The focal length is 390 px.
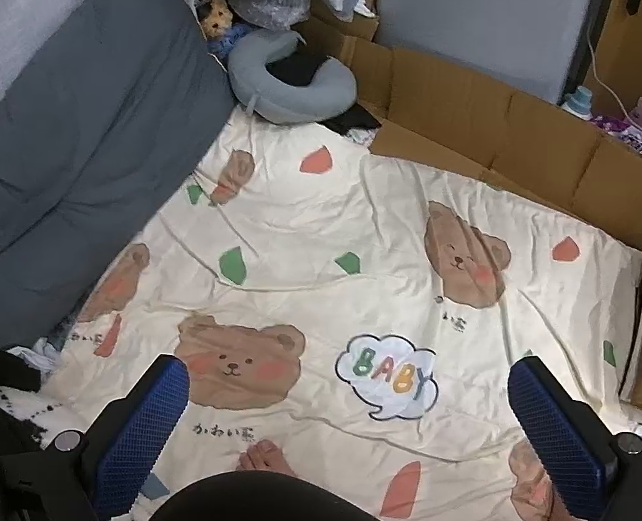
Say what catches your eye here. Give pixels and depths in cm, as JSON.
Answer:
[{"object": "sheet", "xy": [348, 231], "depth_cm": 73.8}, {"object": "cushion", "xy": [35, 169], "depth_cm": 51.2}, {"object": "neck pillow", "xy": [285, 88], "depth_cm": 77.2}, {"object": "cardboard wall", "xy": [504, 125], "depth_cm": 74.1}, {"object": "bear-print blanket", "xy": [323, 269], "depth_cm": 69.8}]

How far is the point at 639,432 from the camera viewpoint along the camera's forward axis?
0.45m

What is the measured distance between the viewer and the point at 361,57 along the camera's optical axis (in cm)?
84.2

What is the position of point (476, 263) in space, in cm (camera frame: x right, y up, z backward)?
(29.0, -0.7, -68.0)

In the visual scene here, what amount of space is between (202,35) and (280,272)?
1.803 feet

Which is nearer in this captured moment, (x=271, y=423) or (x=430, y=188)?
(x=271, y=423)

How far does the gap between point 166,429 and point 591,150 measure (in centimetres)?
84.0

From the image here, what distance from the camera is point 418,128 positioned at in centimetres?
91.6

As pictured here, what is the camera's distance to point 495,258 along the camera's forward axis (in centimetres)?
68.5

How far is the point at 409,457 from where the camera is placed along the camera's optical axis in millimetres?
508

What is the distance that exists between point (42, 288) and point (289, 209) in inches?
20.61

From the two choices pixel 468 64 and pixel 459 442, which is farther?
pixel 468 64

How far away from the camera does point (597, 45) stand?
672mm

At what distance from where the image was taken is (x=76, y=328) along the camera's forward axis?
0.65 metres

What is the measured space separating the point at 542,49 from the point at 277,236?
0.67m

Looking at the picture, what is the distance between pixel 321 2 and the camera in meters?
0.75

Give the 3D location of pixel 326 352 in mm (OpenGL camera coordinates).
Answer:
(8, -150, -611)
